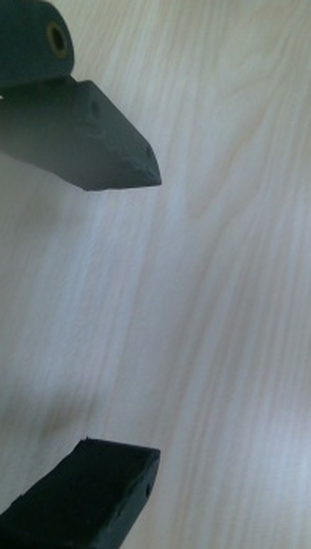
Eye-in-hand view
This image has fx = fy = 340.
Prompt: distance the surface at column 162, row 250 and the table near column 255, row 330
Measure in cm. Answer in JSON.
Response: {"estimate_cm": 5.9}

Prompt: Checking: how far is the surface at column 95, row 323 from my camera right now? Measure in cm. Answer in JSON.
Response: {"estimate_cm": 12.4}

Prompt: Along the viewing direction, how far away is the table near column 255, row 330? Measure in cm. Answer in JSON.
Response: {"estimate_cm": 15.6}

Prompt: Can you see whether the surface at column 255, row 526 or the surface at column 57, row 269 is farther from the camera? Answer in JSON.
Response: {"estimate": "surface at column 255, row 526"}

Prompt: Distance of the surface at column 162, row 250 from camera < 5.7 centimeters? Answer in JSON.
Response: {"estimate": false}

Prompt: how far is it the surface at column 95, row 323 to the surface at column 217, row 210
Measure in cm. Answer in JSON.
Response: {"estimate_cm": 7.2}

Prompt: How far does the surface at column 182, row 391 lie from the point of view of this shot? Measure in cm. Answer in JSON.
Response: {"estimate_cm": 13.8}

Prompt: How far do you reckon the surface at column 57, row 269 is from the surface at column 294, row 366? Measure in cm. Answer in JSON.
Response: {"estimate_cm": 12.2}

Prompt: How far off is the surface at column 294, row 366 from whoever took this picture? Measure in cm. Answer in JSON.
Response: {"estimate_cm": 16.6}

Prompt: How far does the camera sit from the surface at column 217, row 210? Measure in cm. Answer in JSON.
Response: {"estimate_cm": 15.0}

